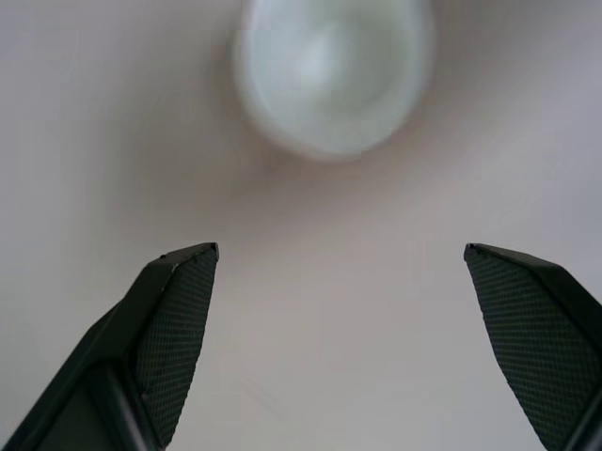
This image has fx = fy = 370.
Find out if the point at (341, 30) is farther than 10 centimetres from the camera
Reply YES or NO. YES.
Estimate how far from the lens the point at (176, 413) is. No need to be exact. It's 7 centimetres away.
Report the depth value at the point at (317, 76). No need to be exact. Somewhere near 22 centimetres.
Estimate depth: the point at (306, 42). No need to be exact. The depth is 22 centimetres.
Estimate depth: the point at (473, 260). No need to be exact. Looks like 10 centimetres.
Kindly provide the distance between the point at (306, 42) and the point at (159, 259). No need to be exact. About 18 centimetres.
